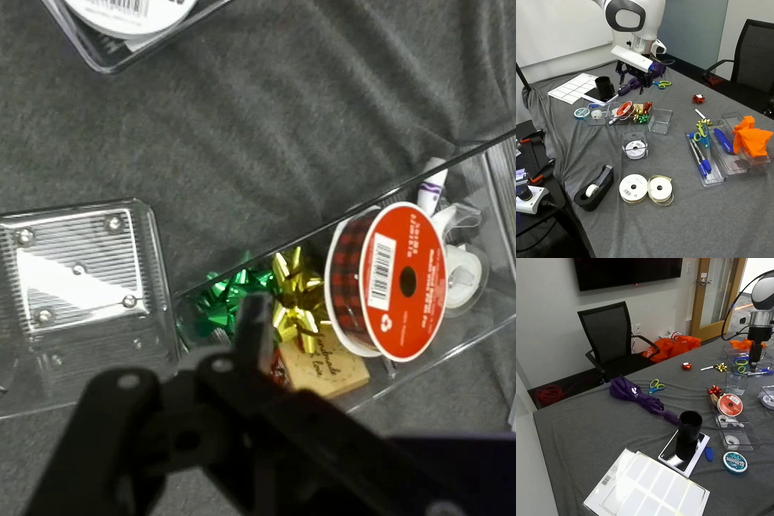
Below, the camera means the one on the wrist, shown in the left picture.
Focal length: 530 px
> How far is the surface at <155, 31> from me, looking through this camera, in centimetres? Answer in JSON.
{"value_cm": 28.6}
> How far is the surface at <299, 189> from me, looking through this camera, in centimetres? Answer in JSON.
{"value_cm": 35.5}
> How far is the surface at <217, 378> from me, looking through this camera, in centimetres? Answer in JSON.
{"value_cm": 11.2}
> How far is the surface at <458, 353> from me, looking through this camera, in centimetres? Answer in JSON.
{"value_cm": 41.2}
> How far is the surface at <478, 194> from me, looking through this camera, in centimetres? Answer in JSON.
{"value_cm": 38.3}
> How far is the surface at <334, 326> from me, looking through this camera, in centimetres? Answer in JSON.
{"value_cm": 30.7}
